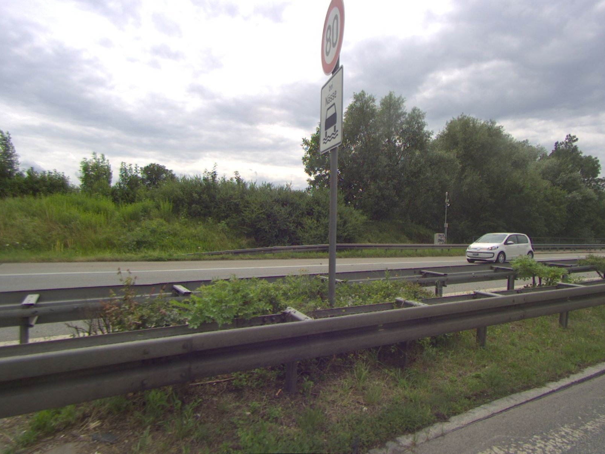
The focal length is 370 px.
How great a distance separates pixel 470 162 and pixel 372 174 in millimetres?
12595

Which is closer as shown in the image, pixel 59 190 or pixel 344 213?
pixel 59 190

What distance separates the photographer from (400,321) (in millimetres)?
3230

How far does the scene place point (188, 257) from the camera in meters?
16.0

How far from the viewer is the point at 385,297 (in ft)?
15.3

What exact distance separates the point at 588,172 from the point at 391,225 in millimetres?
56498

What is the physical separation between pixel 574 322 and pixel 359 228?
20259 millimetres

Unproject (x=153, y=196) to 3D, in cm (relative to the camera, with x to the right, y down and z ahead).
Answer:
(-952, -186, 2347)

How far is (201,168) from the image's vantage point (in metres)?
24.4

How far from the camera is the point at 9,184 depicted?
20.1 metres

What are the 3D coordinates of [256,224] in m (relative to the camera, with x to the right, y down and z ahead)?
(-2.80, -0.17, 22.79)

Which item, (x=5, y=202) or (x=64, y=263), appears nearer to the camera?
(x=64, y=263)

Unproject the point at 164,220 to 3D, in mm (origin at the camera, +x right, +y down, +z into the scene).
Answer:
(-7969, -385, 21252)

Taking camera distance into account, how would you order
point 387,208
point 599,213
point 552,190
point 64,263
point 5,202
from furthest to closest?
point 599,213 → point 552,190 → point 387,208 → point 5,202 → point 64,263

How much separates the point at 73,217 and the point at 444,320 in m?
19.1

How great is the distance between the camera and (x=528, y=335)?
5079mm

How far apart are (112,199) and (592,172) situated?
80.6m

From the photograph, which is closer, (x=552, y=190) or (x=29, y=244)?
(x=29, y=244)

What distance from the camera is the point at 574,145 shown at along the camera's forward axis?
6759cm

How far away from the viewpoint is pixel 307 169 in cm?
3695

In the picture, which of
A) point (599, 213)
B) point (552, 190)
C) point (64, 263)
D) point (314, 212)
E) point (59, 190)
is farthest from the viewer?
point (599, 213)

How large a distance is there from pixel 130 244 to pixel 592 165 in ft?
259

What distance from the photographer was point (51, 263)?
39.7 feet
